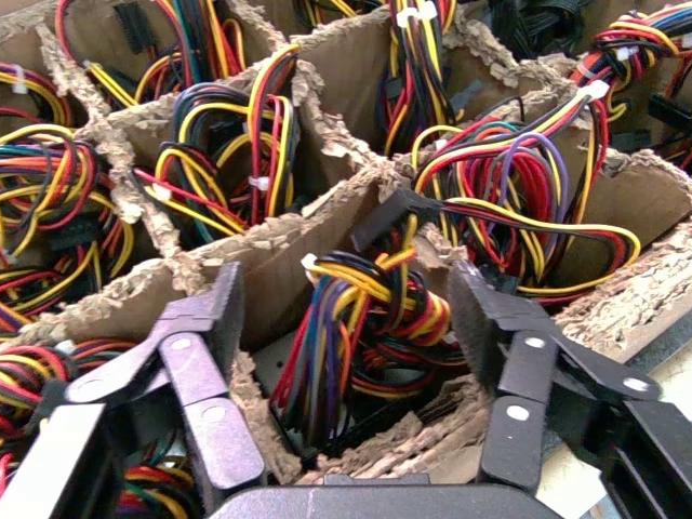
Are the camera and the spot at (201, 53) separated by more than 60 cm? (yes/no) no
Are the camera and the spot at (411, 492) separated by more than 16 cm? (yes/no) no
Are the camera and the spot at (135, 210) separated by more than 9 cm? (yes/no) yes
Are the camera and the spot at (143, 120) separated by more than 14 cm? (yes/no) yes
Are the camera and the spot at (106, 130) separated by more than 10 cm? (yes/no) yes
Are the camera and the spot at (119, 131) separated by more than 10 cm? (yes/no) yes
